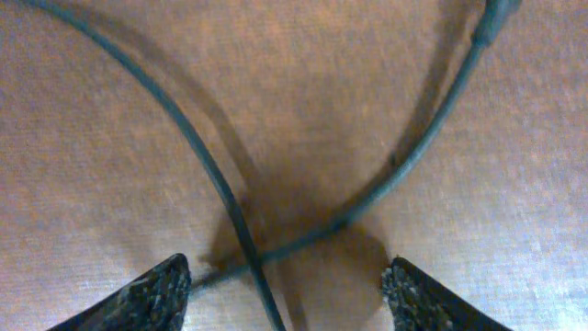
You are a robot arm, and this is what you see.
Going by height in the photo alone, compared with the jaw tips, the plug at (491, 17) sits higher.
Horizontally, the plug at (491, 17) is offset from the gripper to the right.
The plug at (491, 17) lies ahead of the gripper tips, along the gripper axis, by 0.04 metres.
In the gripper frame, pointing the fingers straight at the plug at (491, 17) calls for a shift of 0.07 metres right and 0.07 metres up.
